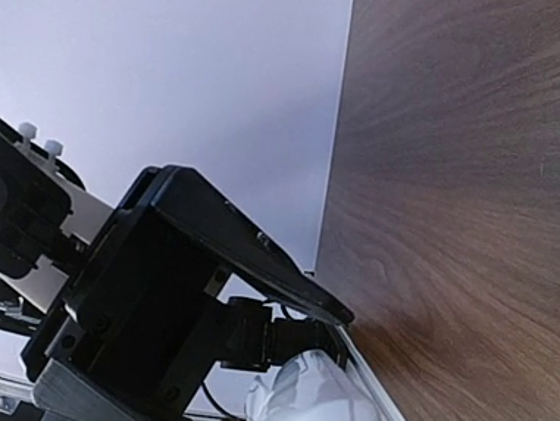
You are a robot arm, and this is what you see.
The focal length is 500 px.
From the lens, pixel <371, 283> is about 481 mm away.
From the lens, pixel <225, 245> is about 157 mm away.
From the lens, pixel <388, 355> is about 405 mm away.
